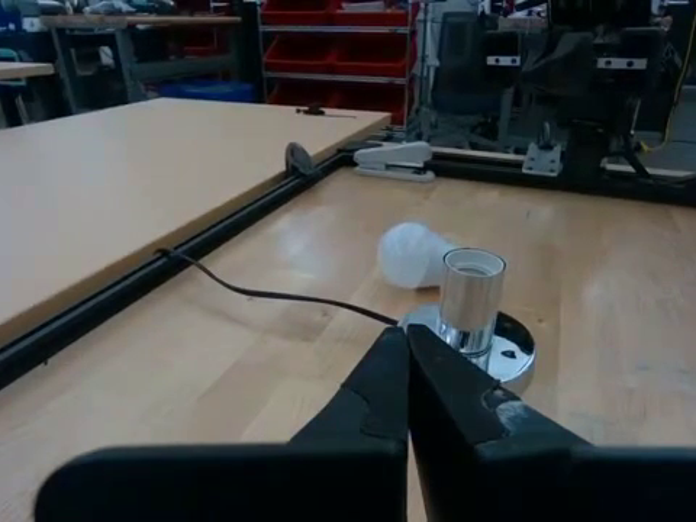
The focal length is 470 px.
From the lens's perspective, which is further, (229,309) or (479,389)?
(229,309)

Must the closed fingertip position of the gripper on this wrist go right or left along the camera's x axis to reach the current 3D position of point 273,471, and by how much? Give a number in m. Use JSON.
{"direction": "left", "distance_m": 0.019}

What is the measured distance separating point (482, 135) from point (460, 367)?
307.5 cm

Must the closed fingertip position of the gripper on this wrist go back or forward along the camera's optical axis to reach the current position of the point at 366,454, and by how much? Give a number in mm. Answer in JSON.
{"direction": "back", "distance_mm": 74}

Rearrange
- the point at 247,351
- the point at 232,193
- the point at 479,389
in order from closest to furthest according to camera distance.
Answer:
the point at 479,389, the point at 247,351, the point at 232,193

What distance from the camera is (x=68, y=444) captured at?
0.846 feet

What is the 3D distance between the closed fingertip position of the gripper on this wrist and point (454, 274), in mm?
190

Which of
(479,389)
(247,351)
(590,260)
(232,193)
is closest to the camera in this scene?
(479,389)

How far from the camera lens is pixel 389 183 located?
660mm

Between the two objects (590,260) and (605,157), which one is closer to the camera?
(590,260)

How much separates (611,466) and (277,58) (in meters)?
3.62

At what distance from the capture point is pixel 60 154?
2.556ft

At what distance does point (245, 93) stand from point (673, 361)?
3.17 metres

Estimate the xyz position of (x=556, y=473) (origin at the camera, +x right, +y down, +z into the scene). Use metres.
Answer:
(0.018, 0.018, 0.039)

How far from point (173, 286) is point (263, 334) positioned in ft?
0.36

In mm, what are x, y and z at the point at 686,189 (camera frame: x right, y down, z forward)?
(419, -89, 563)

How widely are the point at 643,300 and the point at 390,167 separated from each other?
0.40 metres

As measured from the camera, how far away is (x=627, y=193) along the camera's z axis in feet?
1.95

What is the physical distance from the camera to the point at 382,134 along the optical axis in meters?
1.02

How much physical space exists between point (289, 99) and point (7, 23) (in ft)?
5.57

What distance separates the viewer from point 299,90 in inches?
130.17

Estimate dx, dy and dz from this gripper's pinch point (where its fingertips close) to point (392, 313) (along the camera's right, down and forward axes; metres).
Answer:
(0.021, 0.022, 0.261)

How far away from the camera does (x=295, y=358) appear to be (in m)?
0.32

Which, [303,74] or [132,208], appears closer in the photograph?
[132,208]

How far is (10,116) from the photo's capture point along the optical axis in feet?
10.66

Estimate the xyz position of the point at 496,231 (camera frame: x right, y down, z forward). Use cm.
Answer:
(16.5, -3.3, 51.5)

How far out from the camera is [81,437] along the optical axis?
0.861ft
